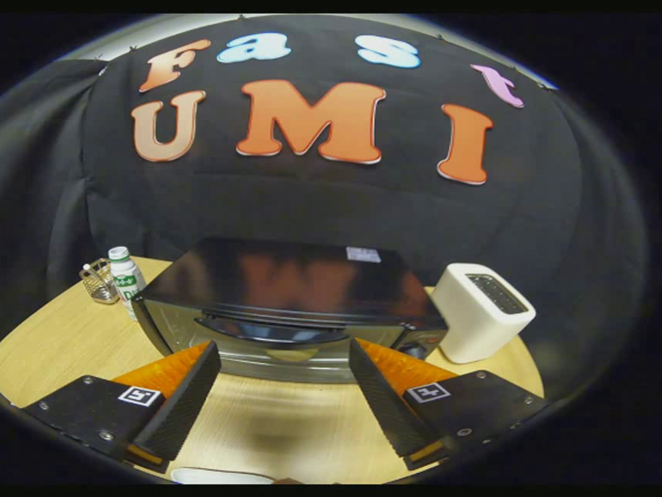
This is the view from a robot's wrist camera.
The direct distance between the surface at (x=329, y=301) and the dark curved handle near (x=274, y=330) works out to 7.0cm.
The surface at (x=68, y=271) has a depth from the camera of 54.5cm.
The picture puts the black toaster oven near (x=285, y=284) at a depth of 27.8cm.
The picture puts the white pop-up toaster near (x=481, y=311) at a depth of 32.9cm.
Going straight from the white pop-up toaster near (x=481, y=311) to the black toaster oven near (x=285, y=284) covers 29.9cm.
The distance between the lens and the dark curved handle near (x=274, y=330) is 21.6cm.
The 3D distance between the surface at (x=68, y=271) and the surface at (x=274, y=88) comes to 100.6cm.
